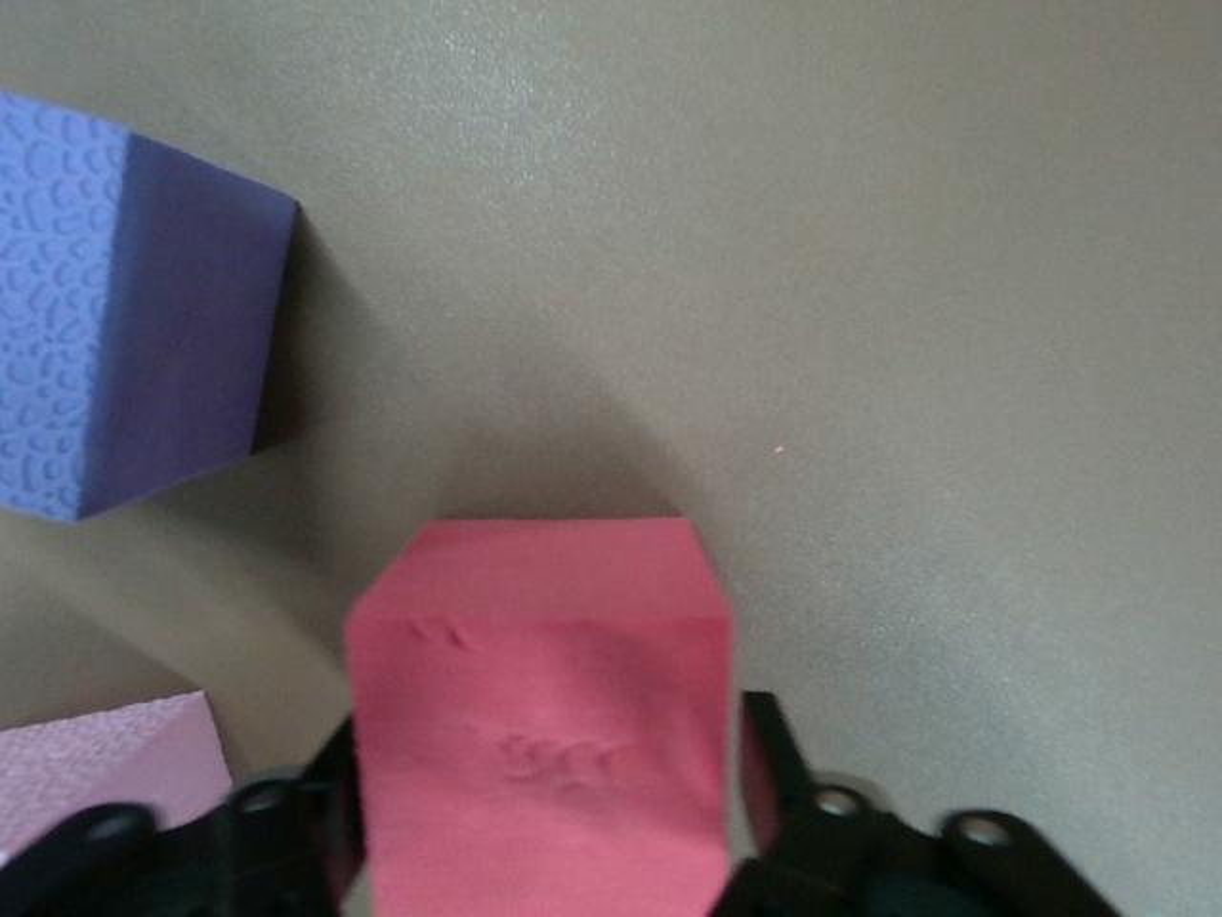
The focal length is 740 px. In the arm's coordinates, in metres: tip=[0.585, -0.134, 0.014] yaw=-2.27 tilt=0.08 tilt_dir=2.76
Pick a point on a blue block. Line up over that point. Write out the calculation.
Blue block: pixel (142, 253)
Going straight down, the gripper lands at: (570, 746)
Offset right in the picture ~ -0.061 m
Offset up in the picture ~ 0.103 m
Picture right, in the arm's axes = (cos(yaw), sin(yaw)) = (cos(-2.27), sin(-2.27)) = (-0.644, -0.765)
Picture up, in the arm's axes = (-sin(yaw), cos(yaw)) = (0.765, -0.644)
Move = offset right * picture right + offset up * picture up = -0.061 * (-0.644, -0.765) + 0.103 * (0.765, -0.644) = (0.118, -0.020) m
New position = tip + move = (0.585, -0.134) + (0.118, -0.020) = (0.703, -0.154) m
Distance to move = sqrt(0.118**2 + (-0.020)**2) = 0.120 m
Lined up already (within 0.02 m)? 0.120 >= 0.02, so no
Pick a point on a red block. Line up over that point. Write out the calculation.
Red block: pixel (541, 663)
Going straight down, the gripper lands at: (570, 746)
Offset right in the picture ~ -0.002 m
Offset up in the picture ~ 0.039 m
Picture right, in the arm's axes = (cos(yaw), sin(yaw)) = (cos(-2.27), sin(-2.27)) = (-0.644, -0.765)
Picture up, in the arm's axes = (-sin(yaw), cos(yaw)) = (0.765, -0.644)
Move = offset right * picture right + offset up * picture up = -0.002 * (-0.644, -0.765) + 0.039 * (0.765, -0.644) = (0.031, -0.024) m
New position = tip + move = (0.585, -0.134) + (0.031, -0.024) = (0.616, -0.158) m
Distance to move = sqrt(0.031**2 + (-0.024)**2) = 0.039 m
Lined up already (within 0.02 m)? 0.039 >= 0.02, so no
